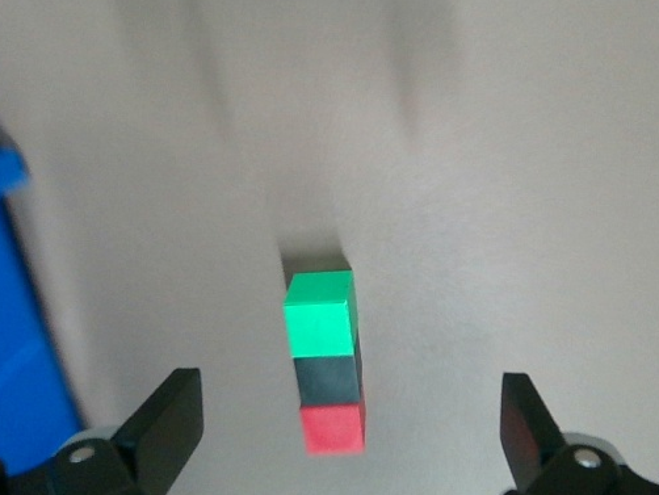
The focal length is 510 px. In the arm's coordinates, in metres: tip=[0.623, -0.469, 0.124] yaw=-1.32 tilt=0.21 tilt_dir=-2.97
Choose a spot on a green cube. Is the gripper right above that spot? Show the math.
Green cube: pixel (319, 314)
Going straight down, the gripper lands at: (369, 256)
Error right in the picture ≈ -0.023 m
Error up in the picture ≈ -0.012 m
Picture right, in the arm's axes = (cos(yaw), sin(yaw)) = (cos(-1.32), sin(-1.32)) = (0.248, -0.969)
Picture up, in the arm's axes = (-sin(yaw), cos(yaw)) = (0.969, 0.248)
Move = error right * picture right + error up * picture up = -0.023 * (0.248, -0.969) + (-0.012) * (0.969, 0.248) = (-0.017, 0.019) m
New position = tip + move = (0.623, -0.469) + (-0.017, 0.019) = (0.606, -0.450) m
Length of the move = sqrt((-0.017)^2 + 0.019^2) = 0.025 m
Lined up (within 0.02 m)? 0.025 >= 0.02, so no
